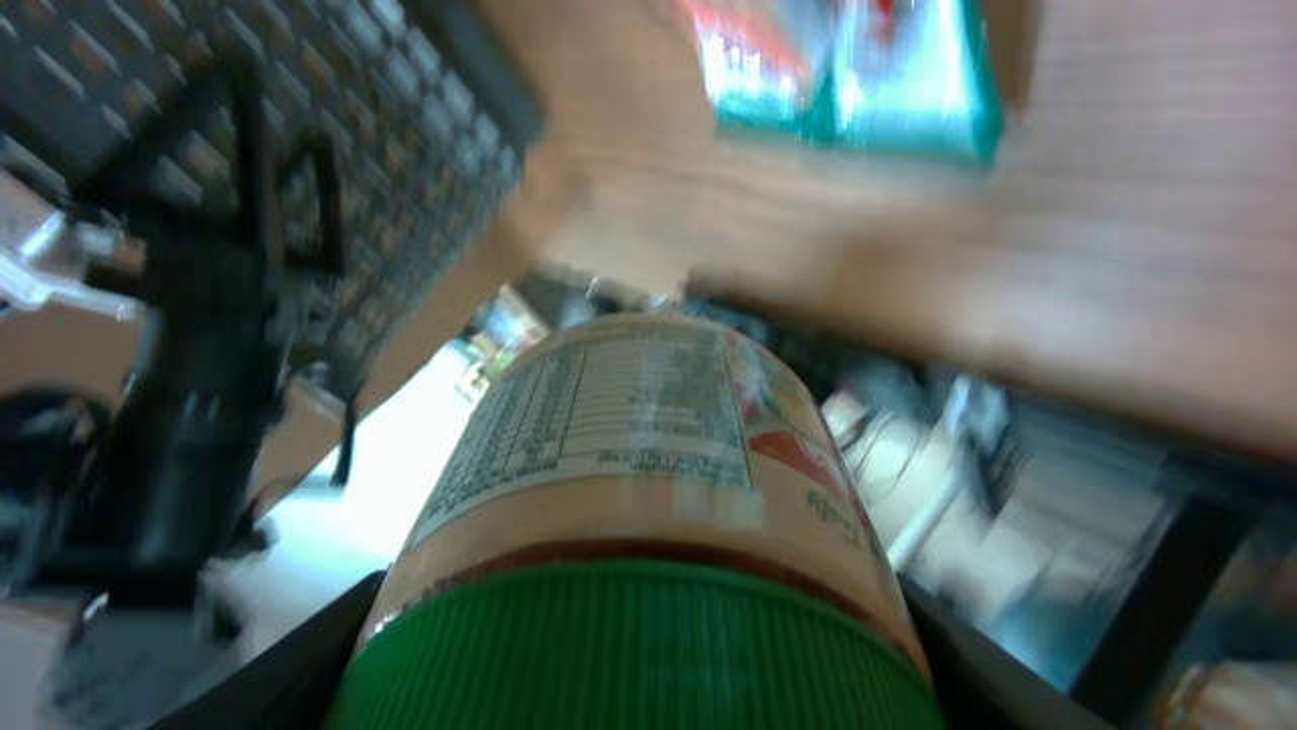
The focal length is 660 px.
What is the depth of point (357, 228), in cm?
47.6
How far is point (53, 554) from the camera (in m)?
0.25
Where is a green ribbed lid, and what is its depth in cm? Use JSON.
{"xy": [633, 645], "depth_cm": 5.6}
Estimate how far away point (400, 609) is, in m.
0.07
